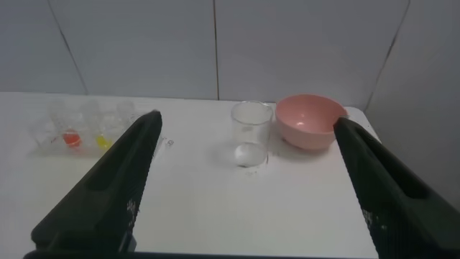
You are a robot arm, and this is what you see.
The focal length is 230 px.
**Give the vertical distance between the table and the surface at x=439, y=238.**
Approximately 28.1cm.

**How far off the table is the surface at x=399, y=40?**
Approximately 17.2cm.

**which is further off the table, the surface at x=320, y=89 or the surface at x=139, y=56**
The surface at x=139, y=56.

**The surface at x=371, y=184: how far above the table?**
Approximately 27.1cm.

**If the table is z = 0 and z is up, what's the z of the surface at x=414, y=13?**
Approximately 22.7cm.

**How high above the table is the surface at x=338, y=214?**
Approximately 0.0cm.

